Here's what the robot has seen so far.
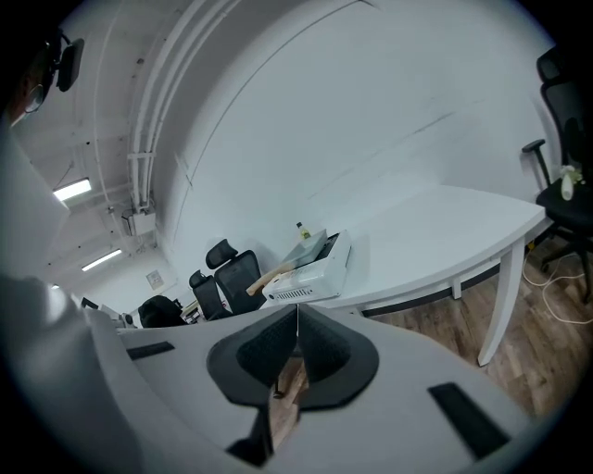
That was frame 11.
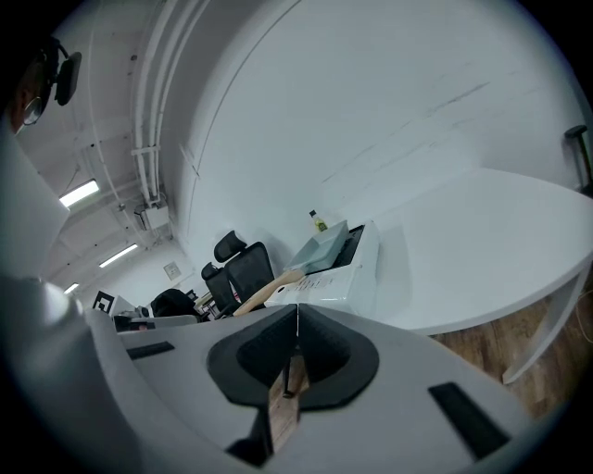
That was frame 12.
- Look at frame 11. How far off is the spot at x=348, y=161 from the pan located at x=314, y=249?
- 2.0ft
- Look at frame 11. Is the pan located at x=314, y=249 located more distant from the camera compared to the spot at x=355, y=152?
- no
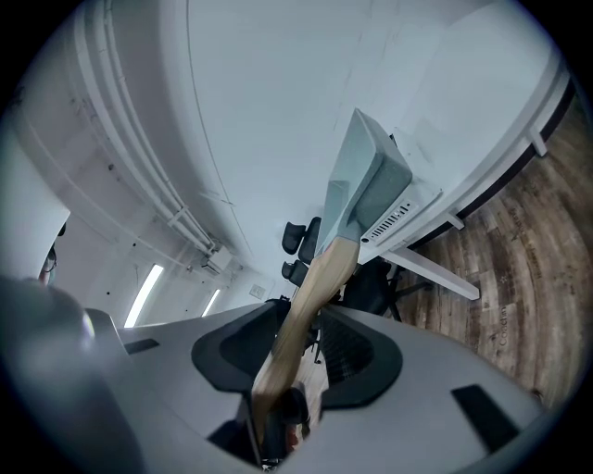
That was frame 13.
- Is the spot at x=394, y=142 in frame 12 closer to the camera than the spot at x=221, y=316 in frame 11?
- yes
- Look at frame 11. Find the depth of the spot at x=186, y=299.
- 9.8ft
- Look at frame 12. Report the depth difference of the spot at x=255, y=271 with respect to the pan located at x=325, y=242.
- 2.3ft
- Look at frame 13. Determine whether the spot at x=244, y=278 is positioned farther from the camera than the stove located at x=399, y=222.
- yes
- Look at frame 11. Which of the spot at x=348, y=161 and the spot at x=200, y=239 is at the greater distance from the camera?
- the spot at x=200, y=239
